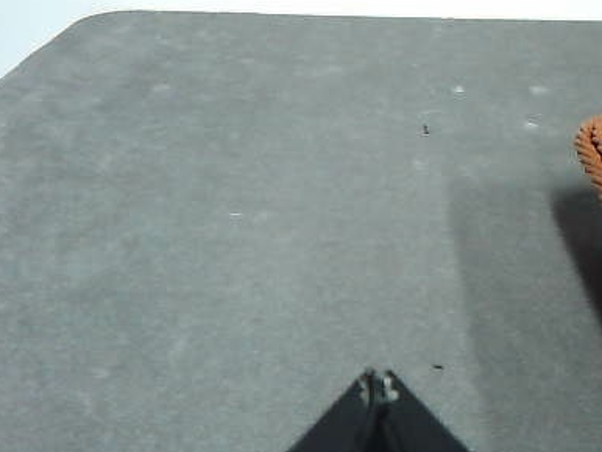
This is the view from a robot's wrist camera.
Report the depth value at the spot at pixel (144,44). In this image, the depth of the spot at pixel (144,44) is roughly 68.5 cm.
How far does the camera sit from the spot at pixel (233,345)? The camera is separated from the spot at pixel (233,345) by 31.6 cm.
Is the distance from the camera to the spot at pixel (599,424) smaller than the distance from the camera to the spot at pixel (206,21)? yes
